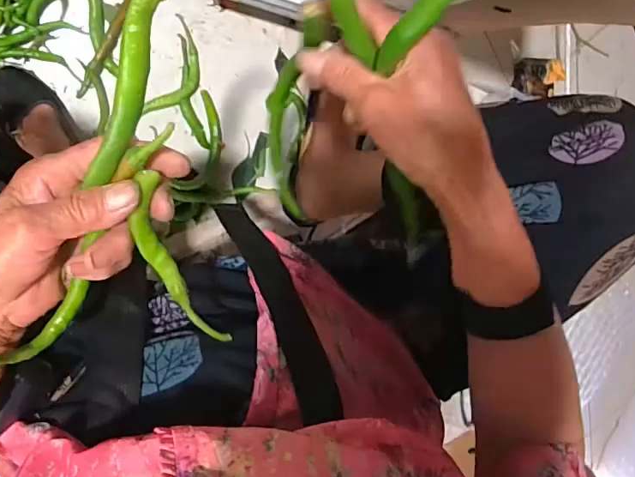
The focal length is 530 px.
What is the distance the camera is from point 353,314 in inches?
16.25

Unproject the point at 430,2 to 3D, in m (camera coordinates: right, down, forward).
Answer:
(0.060, -0.105, 0.225)

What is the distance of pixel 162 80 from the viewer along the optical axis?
60.2 centimetres

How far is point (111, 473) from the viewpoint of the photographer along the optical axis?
0.733ft

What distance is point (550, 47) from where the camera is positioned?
2.484ft

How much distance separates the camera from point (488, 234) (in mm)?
264

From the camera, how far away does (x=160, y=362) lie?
0.32 meters

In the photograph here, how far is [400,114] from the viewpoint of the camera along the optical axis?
25.8 cm

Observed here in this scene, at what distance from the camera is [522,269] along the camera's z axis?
0.907 feet

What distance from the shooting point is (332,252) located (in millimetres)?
422

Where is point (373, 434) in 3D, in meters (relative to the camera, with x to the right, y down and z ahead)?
(0.037, 0.105, 0.280)

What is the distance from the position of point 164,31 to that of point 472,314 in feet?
1.55

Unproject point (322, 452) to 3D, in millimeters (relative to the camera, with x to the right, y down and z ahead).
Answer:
(8, 106, 254)
